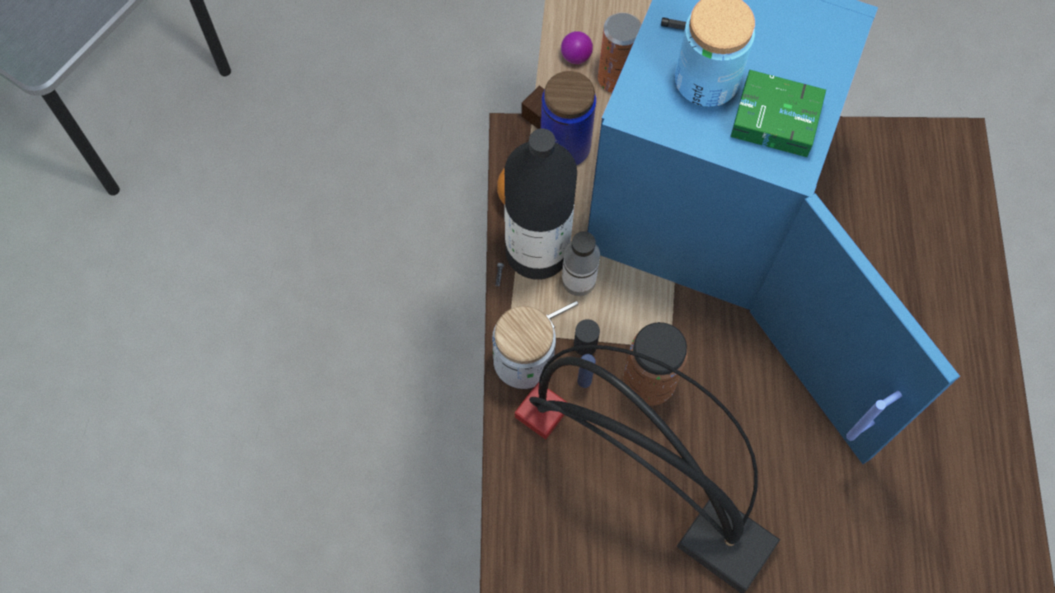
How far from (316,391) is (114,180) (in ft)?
2.181

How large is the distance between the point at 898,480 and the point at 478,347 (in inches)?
47.29

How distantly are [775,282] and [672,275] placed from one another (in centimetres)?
17.0

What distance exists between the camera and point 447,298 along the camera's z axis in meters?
2.673

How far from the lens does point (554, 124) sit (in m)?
1.643

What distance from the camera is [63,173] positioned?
9.110 feet

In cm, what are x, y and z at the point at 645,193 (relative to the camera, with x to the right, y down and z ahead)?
(14.2, -12.3, 148.9)

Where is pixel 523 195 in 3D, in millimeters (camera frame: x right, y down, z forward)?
(-4, -120, 1467)

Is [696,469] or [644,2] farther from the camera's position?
[644,2]

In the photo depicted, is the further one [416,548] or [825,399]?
[416,548]

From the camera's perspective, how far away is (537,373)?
1576 mm

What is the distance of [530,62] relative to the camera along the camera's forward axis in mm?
2895

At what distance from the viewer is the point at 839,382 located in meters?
1.523

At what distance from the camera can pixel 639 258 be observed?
65.35 inches

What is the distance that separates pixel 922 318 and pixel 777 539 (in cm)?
38.0

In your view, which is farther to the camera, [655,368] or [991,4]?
[991,4]

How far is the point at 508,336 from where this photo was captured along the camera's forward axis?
1.537m
